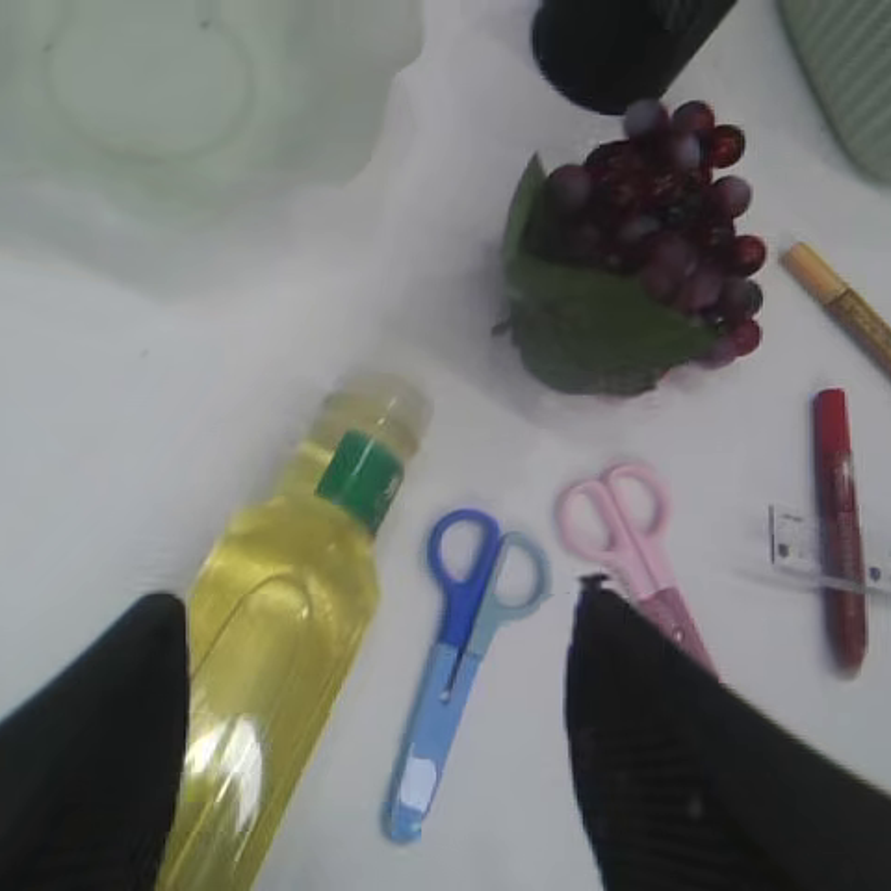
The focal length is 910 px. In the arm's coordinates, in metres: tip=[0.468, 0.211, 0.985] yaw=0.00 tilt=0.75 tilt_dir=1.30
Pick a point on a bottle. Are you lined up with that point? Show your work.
Bottle: at (279, 650)
Spot straight below the gripper: (230, 707)
Error right in the picture ~ 0.014 m
Error up in the picture ~ 0.016 m
Picture right, in the arm's axes = (cos(yaw), sin(yaw)) = (cos(0.00), sin(0.00)) = (1.000, 0.000)
Picture up, in the arm's axes = (-sin(yaw), cos(yaw)) = (0.000, 1.000)
Move = error right * picture right + error up * picture up = 0.014 * (1.000, 0.000) + 0.016 * (0.000, 1.000) = (0.014, 0.016) m
New position = tip + move = (0.468, 0.211) + (0.014, 0.016) = (0.482, 0.227) m
Length of the move = sqrt(0.014**2 + 0.016**2) = 0.021 m
Lined up (within 0.02 m)? 0.021 >= 0.02, so no
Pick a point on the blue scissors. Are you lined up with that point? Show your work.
Blue scissors: at (455, 650)
Spot straight below the gripper: (230, 707)
Error right in the picture ~ 0.089 m
Error up in the picture ~ 0.024 m
Picture right, in the arm's axes = (cos(yaw), sin(yaw)) = (cos(0.00), sin(0.00)) = (1.000, 0.000)
Picture up, in the arm's axes = (-sin(yaw), cos(yaw)) = (0.000, 1.000)
Move = error right * picture right + error up * picture up = 0.089 * (1.000, 0.000) + 0.024 * (0.000, 1.000) = (0.089, 0.024) m
New position = tip + move = (0.468, 0.211) + (0.089, 0.024) = (0.557, 0.235) m
Length of the move = sqrt(0.089**2 + 0.024**2) = 0.092 m
Lined up (within 0.02 m)? 0.092 >= 0.02, so no
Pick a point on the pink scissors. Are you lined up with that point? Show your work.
Pink scissors: at (632, 546)
Spot straight below the gripper: (230, 707)
Error right in the picture ~ 0.167 m
Error up in the picture ~ 0.068 m
Picture right, in the arm's axes = (cos(yaw), sin(yaw)) = (cos(0.00), sin(0.00)) = (1.000, 0.000)
Picture up, in the arm's axes = (-sin(yaw), cos(yaw)) = (0.000, 1.000)
Move = error right * picture right + error up * picture up = 0.167 * (1.000, 0.000) + 0.068 * (0.000, 1.000) = (0.167, 0.068) m
New position = tip + move = (0.468, 0.211) + (0.167, 0.068) = (0.635, 0.279) m
Length of the move = sqrt(0.167**2 + 0.068**2) = 0.180 m
Lined up (within 0.02 m)? 0.180 >= 0.02, so no
